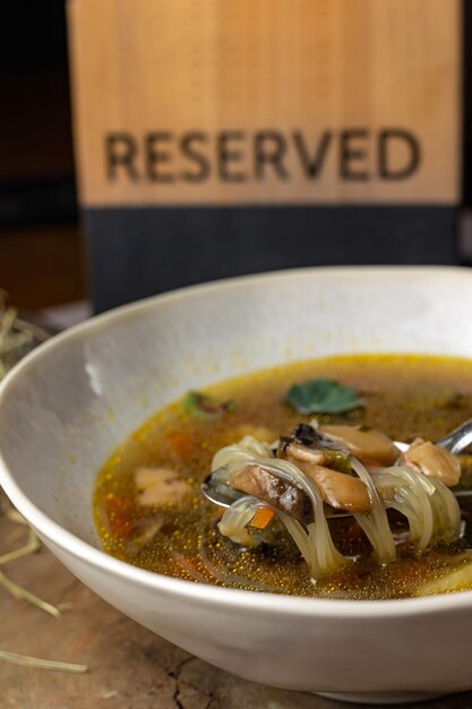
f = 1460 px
Question: How long is the green herb leaf located at (323, 396), as best you can tell?
Answer: 2.8 cm

Question: What is the depth value of the green herb leaf located at (323, 396)?
Answer: 54.8 cm

Question: I'm curious how long the brown mushroom cap located at (362, 443) is.
Answer: 2.7 cm

Question: Camera-to-sliced mushroom located at (329, 479) range?
Answer: 42.4 cm

Question: From where this photo was taken, how far away is the brown mushroom cap located at (362, 443)?
Answer: 47.1 cm

